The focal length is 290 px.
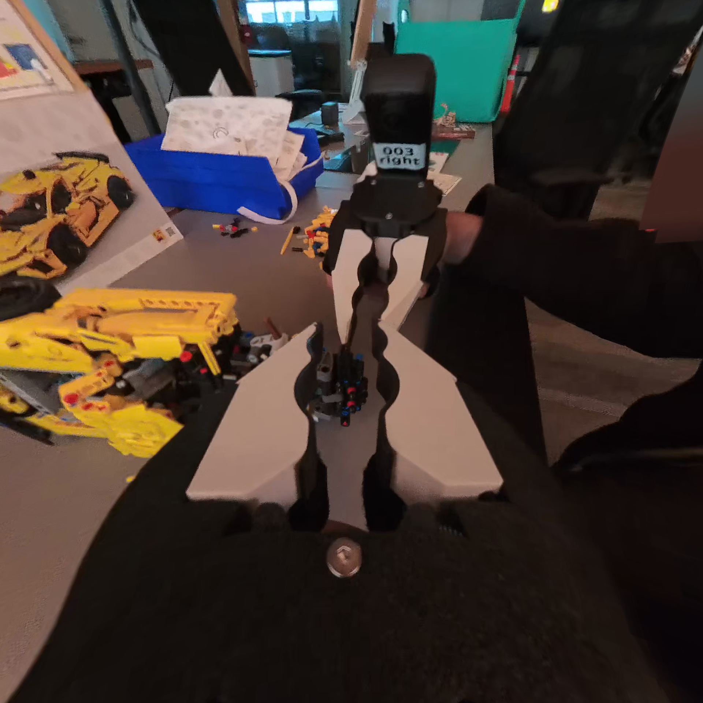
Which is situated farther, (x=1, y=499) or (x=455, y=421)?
(x=1, y=499)

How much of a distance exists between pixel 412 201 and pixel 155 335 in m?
0.21

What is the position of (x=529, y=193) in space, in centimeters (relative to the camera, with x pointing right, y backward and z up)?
(62.2, -103.0, 55.3)

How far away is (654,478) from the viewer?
11.56 inches

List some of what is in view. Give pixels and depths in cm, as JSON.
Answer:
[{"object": "blue bin", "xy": [213, 182], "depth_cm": 51.2}, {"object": "sleeve", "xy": [570, 274], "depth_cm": 31.6}]

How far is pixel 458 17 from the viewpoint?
490.0 cm

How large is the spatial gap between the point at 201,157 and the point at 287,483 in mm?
584

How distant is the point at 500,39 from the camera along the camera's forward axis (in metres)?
0.95

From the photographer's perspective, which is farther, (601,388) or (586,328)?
(601,388)

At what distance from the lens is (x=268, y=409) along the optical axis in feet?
0.28

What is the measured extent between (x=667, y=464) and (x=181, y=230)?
726mm

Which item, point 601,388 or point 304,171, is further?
point 601,388

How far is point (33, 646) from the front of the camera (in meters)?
0.16

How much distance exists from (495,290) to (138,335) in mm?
351

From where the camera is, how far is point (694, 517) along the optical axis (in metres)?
0.25

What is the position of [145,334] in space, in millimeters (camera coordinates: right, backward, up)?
(-110, -157, 9)

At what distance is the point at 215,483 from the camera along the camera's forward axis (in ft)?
0.21

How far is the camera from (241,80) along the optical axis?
4.346ft
